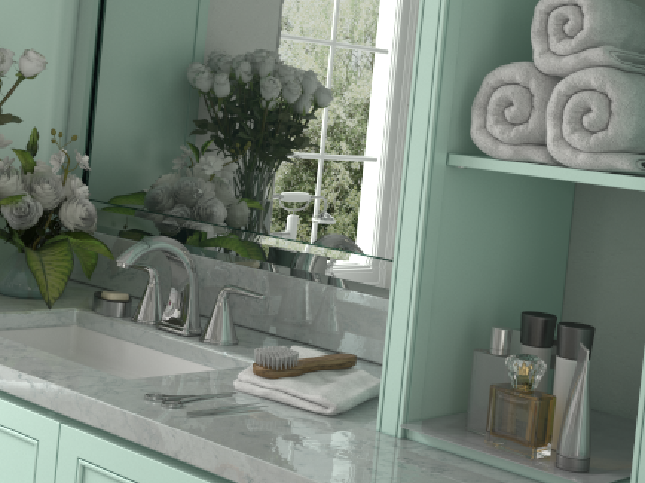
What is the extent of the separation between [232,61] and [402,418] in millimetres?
1156

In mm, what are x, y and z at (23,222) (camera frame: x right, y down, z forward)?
(-666, -44, 2929)

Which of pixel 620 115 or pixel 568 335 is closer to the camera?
pixel 620 115

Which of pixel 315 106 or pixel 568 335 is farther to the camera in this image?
pixel 315 106

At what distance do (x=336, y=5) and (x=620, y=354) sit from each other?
952 millimetres

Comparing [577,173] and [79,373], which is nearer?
[577,173]

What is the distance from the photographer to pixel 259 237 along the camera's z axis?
2.90m

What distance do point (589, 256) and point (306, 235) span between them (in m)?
0.68

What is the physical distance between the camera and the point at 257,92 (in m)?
2.92

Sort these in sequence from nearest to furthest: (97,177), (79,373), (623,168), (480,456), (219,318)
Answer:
(623,168) < (480,456) < (79,373) < (219,318) < (97,177)

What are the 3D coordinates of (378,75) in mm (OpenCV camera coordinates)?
(115, -342, 2689)

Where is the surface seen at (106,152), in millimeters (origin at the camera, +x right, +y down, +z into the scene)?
(-541, -223, 3278)

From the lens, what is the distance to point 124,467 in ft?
6.95

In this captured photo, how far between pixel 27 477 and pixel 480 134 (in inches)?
38.6

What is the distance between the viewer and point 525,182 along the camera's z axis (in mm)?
2268

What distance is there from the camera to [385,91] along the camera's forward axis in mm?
2676

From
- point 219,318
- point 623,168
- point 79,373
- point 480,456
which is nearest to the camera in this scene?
point 623,168

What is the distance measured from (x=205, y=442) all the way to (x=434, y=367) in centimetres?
40

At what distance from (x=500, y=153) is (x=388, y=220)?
680 millimetres

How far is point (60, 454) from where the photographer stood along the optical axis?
2228 mm

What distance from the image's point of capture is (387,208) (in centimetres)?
268

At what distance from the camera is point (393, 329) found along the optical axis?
2112 mm

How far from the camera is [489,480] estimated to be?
6.31 ft
